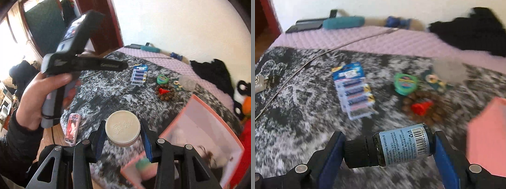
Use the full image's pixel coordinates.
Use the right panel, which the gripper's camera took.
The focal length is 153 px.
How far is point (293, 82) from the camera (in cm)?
42.5
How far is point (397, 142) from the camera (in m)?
0.099
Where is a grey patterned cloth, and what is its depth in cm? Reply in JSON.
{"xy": [297, 117], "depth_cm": 35.4}
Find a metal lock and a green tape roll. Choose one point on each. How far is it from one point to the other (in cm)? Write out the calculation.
Metal lock: at (259, 84), depth ≈ 38.1 cm
Green tape roll: at (405, 83), depth ≈ 41.4 cm
Offset across the image ≈ 47.8 cm
Depth offset = 41.4 - 38.1 = 3.3 cm
Distance = √(offset across the image² + depth offset²) = √(47.8² + 3.3²) = 47.9 cm
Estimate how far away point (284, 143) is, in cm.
30.6
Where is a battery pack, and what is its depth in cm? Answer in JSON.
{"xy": [354, 90], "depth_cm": 41.3}
